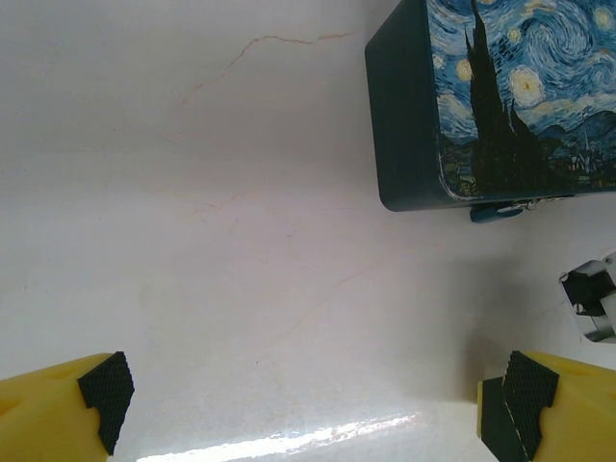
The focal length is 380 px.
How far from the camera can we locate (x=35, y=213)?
0.667 feet

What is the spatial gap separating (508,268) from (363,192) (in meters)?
0.13

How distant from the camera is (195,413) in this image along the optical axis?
0.717 ft

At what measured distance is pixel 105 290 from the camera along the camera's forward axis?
8.28 inches

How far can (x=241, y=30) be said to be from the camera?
241 millimetres

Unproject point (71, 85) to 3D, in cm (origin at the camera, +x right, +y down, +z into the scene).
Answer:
(-13.4, -8.2, 21.2)

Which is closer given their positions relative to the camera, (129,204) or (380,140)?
(129,204)

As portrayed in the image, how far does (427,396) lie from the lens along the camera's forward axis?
26.0 cm

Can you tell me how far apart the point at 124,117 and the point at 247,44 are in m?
0.09

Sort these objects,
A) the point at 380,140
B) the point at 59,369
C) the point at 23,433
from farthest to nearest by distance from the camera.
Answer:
1. the point at 380,140
2. the point at 59,369
3. the point at 23,433

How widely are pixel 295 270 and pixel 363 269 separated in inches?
1.85

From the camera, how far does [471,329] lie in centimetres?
27.3

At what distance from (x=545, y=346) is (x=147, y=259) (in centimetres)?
29.5

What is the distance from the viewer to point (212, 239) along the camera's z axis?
0.747 feet

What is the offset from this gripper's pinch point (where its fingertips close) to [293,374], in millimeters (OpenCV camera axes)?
(-11, 55, 142)

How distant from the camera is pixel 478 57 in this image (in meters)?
0.20

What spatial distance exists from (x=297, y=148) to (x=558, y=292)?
0.770ft

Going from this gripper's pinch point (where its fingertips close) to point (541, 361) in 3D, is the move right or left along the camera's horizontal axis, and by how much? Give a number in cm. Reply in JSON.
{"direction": "right", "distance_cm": 4.9}

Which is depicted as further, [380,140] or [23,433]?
[380,140]

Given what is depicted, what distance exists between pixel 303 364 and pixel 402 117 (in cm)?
16.1

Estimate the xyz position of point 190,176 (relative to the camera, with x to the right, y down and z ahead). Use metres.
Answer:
(-0.071, -0.032, 0.227)

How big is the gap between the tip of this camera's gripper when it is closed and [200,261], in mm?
148

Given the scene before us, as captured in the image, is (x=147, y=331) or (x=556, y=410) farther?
(x=147, y=331)

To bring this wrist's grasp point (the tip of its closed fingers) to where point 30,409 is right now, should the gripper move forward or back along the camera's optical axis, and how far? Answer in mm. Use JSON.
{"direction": "back", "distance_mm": 28}

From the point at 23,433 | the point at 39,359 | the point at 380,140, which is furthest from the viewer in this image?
the point at 380,140

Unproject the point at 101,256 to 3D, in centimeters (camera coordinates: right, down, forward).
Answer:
(-11.6, 1.5, 21.1)

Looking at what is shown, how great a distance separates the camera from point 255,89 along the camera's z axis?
241 mm
